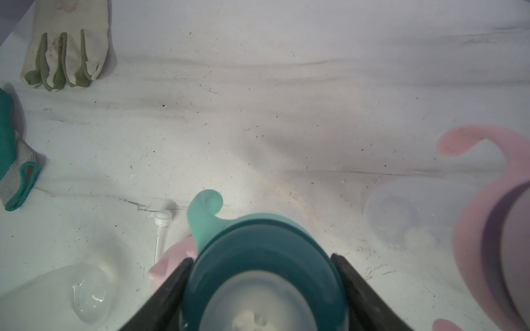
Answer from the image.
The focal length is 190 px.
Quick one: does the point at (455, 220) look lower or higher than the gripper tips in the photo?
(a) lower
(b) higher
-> (b) higher
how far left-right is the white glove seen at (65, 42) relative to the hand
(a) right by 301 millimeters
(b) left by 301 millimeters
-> (b) left by 301 millimeters
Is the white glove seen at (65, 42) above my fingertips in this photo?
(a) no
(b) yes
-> (b) yes
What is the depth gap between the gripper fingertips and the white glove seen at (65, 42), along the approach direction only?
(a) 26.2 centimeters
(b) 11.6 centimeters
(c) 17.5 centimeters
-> (a) 26.2 centimeters
